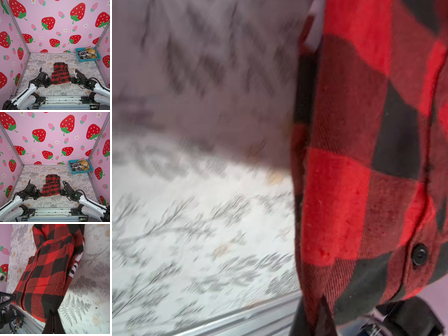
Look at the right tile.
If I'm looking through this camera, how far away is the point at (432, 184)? Around 6.1 inches
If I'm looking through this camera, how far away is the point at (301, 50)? Around 5.3 inches
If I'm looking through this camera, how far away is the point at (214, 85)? Around 4.9 inches
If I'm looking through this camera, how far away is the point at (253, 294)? Around 8.9 inches
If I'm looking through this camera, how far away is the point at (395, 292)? Around 5.7 inches
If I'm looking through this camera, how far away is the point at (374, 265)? Around 4.7 inches
